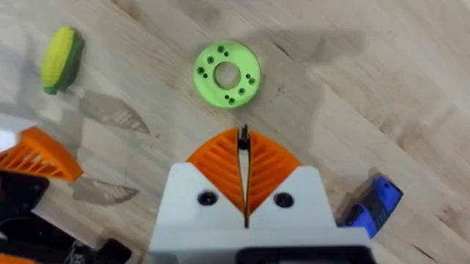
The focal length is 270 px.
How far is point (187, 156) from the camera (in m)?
0.408
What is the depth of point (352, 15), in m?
0.344
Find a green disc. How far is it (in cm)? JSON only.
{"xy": [225, 75], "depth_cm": 37.0}
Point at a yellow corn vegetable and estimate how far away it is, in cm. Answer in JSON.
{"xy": [60, 50], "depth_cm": 34.4}
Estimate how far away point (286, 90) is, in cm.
37.5
